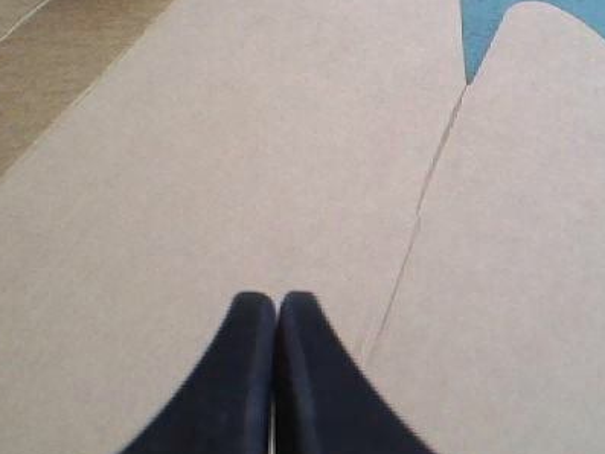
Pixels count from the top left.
- camera to pixel (x=576, y=35) distance pls
A rough figure will do.
- 47 cm
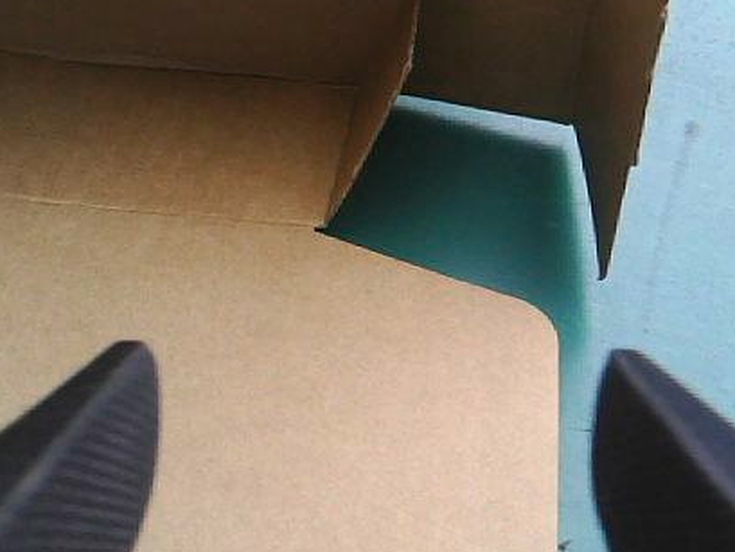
- camera to pixel (x=601, y=146) distance pls
A rough figure will do.
- 35 cm
